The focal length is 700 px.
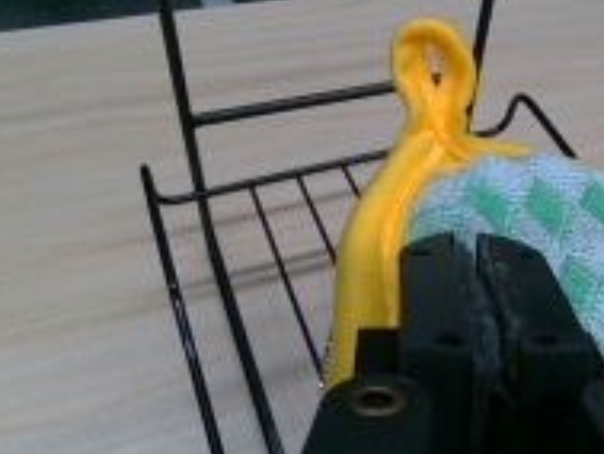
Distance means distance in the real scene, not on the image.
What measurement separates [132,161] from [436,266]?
23.5 centimetres

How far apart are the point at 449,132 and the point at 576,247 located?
4.1cm

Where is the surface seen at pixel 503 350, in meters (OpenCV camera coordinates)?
(0.026, 0.016, 0.085)

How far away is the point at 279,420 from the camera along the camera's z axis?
230mm

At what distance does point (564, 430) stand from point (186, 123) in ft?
0.597

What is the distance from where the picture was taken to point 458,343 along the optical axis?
82 millimetres

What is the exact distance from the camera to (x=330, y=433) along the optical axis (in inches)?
2.64

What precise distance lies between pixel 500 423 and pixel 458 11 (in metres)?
0.352

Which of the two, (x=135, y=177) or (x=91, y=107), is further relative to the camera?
(x=91, y=107)

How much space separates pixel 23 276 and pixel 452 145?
0.183 m

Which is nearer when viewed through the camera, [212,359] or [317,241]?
[212,359]

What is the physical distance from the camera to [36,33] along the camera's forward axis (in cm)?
38.2

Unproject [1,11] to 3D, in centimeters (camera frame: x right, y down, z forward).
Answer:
(-61.7, -44.8, 157.7)

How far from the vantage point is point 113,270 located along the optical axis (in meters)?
0.276

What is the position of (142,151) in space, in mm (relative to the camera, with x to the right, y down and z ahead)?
(-68, -32, 320)

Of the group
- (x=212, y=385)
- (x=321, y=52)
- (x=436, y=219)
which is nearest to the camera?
(x=436, y=219)

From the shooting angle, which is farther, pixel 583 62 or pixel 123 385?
pixel 583 62

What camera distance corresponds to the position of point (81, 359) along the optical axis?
0.820ft

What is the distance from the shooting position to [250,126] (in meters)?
0.328

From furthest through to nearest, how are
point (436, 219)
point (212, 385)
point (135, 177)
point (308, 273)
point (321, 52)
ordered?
point (321, 52) → point (135, 177) → point (308, 273) → point (212, 385) → point (436, 219)

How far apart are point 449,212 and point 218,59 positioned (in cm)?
24.9

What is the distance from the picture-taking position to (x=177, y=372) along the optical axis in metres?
0.245

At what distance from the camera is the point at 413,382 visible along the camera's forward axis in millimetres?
75
